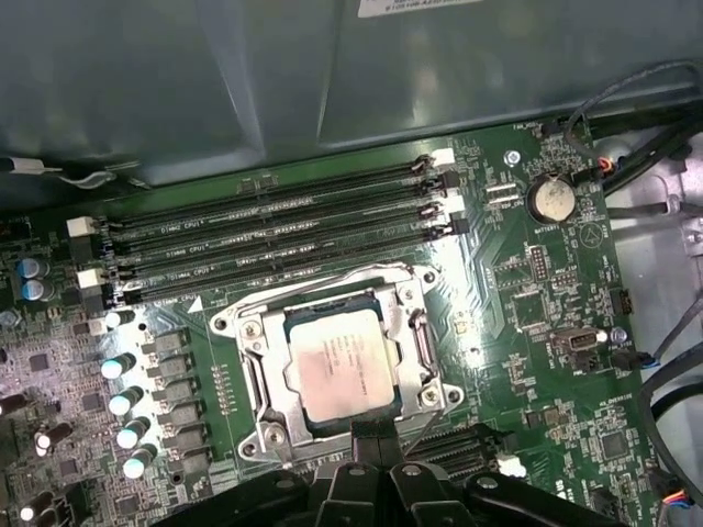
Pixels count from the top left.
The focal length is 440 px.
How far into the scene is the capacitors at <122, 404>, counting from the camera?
roughly 17.3 centimeters
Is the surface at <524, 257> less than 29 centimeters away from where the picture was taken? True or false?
true
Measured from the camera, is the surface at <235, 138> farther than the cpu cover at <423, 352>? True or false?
false
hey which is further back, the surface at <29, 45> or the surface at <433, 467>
the surface at <433, 467>
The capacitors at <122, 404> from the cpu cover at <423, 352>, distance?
roughly 12.6 centimeters
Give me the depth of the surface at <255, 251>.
roughly 18.7 centimeters
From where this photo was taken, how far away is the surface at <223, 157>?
roughly 17.9 centimeters
